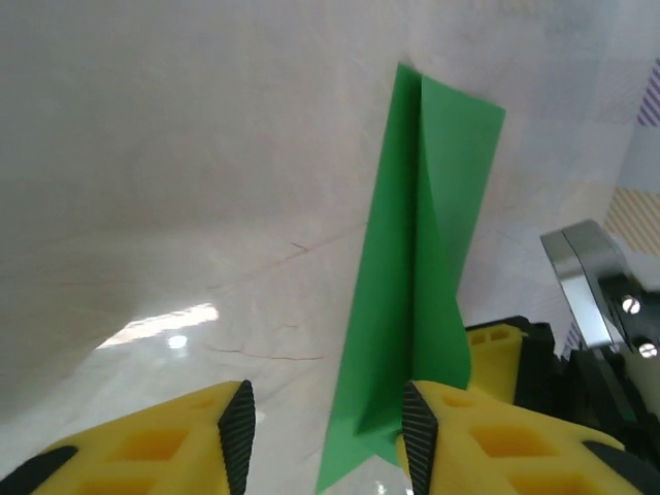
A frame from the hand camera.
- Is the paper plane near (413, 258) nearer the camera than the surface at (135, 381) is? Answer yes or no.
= No
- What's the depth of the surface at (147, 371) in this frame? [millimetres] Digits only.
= 109
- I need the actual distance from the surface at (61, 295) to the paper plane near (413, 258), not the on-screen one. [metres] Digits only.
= 0.148
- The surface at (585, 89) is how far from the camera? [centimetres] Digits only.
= 32.2
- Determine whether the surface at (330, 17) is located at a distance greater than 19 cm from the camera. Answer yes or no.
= No
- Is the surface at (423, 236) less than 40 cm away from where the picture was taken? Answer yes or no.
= Yes
